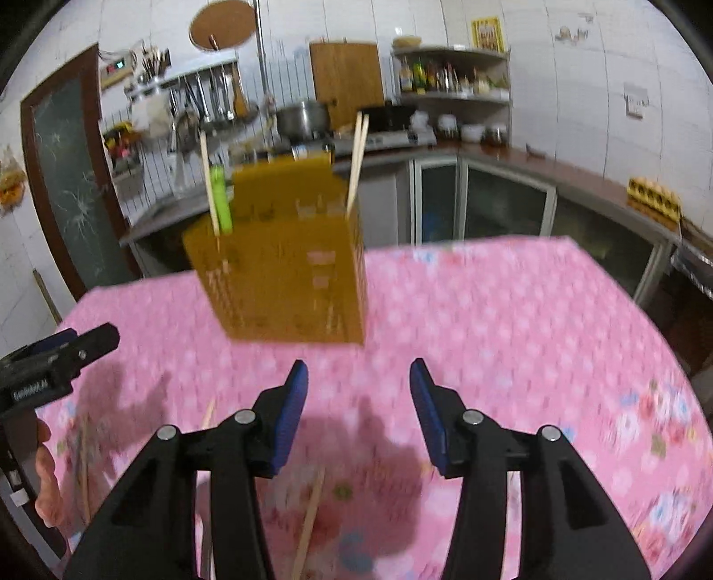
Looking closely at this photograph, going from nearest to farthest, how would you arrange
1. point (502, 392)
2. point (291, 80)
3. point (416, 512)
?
point (416, 512), point (502, 392), point (291, 80)

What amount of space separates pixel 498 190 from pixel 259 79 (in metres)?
1.32

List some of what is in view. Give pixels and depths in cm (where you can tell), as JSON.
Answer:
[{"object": "pot", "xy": [303, 116], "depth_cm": 97.2}, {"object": "green-handled utensil", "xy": [221, 196], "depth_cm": 24.3}, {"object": "chopstick", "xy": [309, 522], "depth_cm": 13.1}, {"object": "dark door", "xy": [67, 178]}, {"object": "yellow slotted utensil holder", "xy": [653, 199]}, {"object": "kitchen counter", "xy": [512, 156]}]

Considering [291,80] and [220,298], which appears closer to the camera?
[220,298]

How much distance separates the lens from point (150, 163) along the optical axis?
1003 millimetres

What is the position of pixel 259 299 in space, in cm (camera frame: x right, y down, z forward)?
(-8.7, 0.6, 23.5)

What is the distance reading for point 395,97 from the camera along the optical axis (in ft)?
4.65

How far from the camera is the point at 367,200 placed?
1166mm

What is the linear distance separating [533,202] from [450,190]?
18.08 inches

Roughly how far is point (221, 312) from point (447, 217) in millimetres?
1344

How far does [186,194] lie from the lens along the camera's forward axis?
101.1cm

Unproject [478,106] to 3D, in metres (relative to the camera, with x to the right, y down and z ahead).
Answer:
(0.812, -1.243, 1.391)

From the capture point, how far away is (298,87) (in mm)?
1160

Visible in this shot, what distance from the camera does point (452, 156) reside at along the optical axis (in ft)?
3.83

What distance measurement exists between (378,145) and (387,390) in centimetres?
109.7

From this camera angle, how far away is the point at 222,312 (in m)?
0.25

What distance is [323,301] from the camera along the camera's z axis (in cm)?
23.0

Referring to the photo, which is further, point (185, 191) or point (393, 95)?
point (393, 95)
